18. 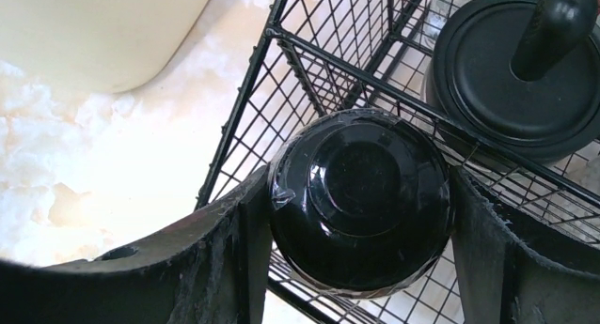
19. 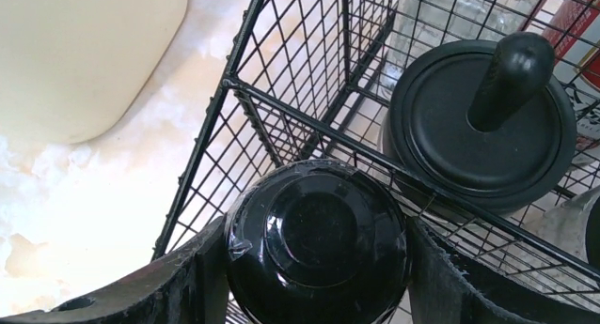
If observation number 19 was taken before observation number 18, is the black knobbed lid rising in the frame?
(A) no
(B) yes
B
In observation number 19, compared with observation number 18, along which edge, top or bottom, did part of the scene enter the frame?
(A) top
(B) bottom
A
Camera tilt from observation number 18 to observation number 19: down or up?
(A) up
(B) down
A
